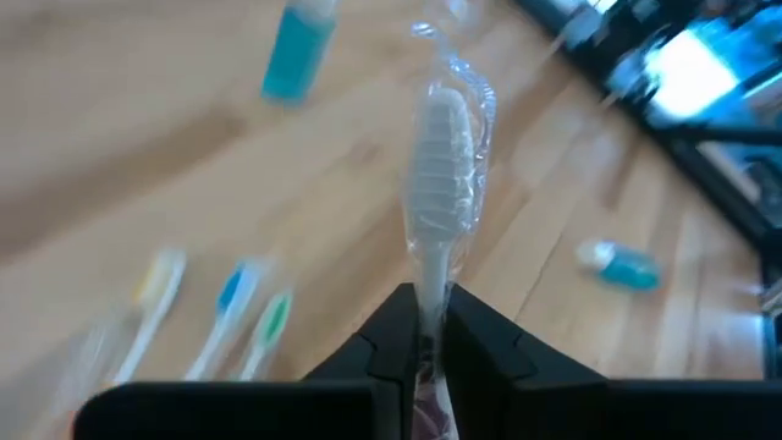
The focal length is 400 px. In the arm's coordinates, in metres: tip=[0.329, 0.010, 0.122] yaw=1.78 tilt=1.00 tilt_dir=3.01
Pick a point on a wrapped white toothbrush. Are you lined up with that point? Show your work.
Wrapped white toothbrush: pixel (436, 183)
Where the gripper would land if it went straight down: (298, 378)
Gap right in the image ≈ -0.017 m (measured in the arm's xy plane; from this camera angle, the point appears right of the landing spot)
Gap up in the image ≈ 0.010 m
Image right, in the arm's axes = (cos(yaw), sin(yaw)) = (cos(1.78), sin(1.78)) = (-0.208, 0.978)
Image up, in the arm's axes = (-sin(yaw), cos(yaw)) = (-0.978, -0.208)
Move = gap right × image right + gap up × image up = -0.017 × (-0.208, 0.978) + 0.010 × (-0.978, -0.208) = (-0.006, -0.019) m
Target = tip + move = (0.329, 0.010) + (-0.006, -0.019) = (0.323, -0.009) m
Length of the move = √((-0.006)² + (-0.019)²) = 0.01992 m
Lined up (within 0.02 m)? 0.01992 < 0.02, so yes
